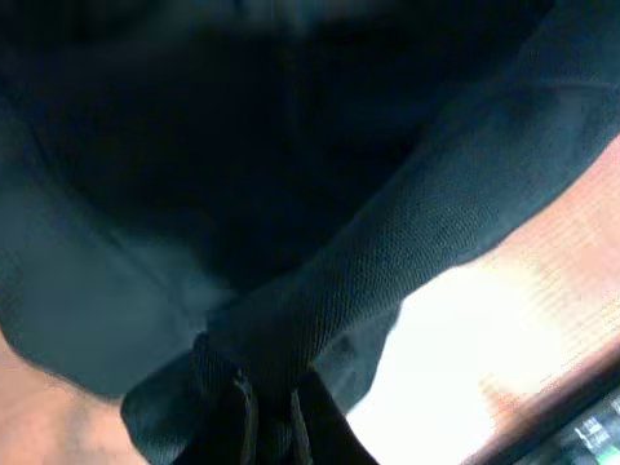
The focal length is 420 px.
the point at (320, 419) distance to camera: 6.6 cm
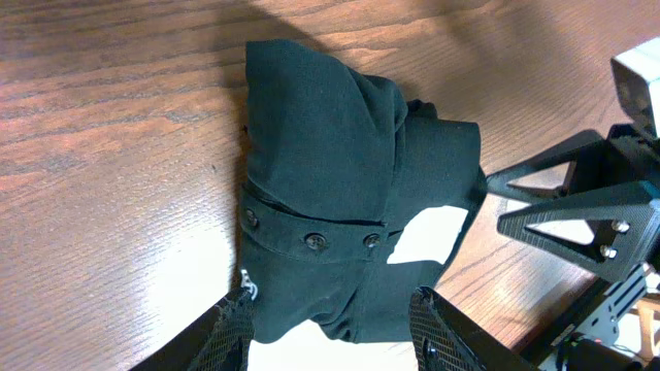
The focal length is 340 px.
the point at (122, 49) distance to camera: 22.3 cm
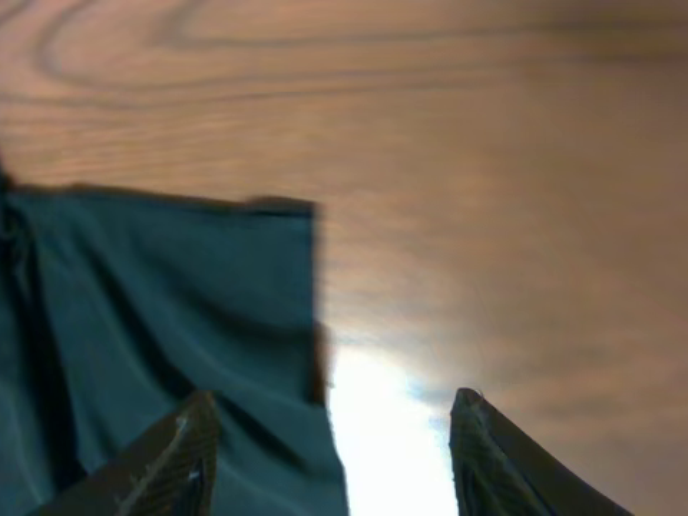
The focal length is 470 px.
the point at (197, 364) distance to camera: 31.0 cm
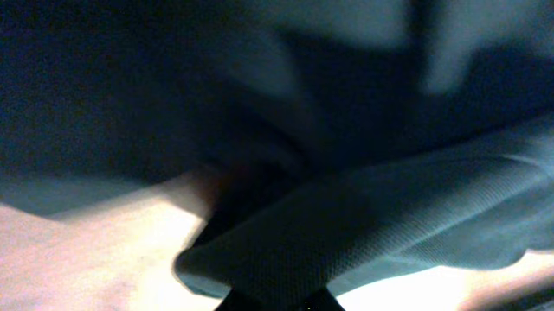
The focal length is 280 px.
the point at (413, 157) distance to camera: 13.8 cm
